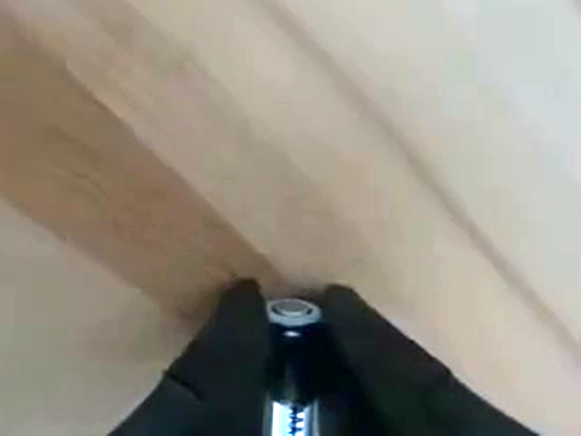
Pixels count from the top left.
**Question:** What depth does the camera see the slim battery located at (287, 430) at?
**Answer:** About 4 inches

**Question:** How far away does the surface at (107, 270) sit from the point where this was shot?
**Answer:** About 4 inches

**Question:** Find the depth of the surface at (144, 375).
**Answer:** About 4 inches

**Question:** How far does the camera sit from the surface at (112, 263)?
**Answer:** About 4 inches

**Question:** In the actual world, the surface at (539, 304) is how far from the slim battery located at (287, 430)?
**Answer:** About 2 inches

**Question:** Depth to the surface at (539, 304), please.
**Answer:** About 5 inches

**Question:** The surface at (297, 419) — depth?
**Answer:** About 4 inches

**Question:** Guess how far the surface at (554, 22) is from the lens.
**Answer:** About 4 inches

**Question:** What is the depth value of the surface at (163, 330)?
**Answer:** About 4 inches

